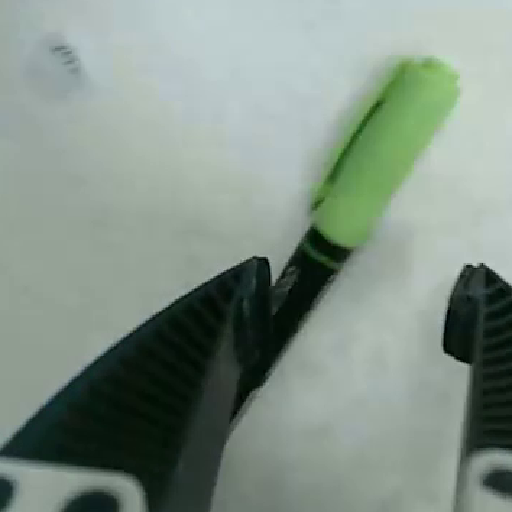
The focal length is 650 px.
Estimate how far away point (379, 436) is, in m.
0.171
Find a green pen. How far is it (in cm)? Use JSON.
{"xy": [395, 122], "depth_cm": 14.8}
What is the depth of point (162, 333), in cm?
11.0
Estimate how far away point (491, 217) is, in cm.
15.6
